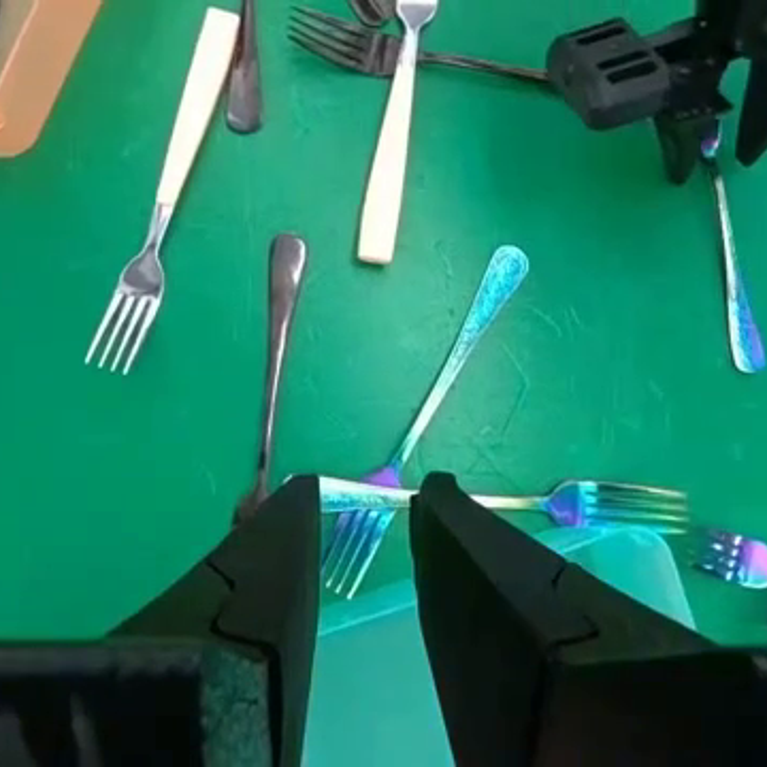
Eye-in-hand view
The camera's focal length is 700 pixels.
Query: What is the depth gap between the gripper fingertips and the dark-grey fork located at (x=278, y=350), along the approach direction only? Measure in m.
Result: 0.253 metres
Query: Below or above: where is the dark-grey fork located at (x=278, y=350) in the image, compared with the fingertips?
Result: Above
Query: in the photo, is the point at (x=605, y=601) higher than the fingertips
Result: No
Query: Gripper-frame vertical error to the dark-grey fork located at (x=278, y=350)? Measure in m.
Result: Down: 0.054 metres
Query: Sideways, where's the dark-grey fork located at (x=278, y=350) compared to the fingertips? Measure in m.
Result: Left: 0.021 metres
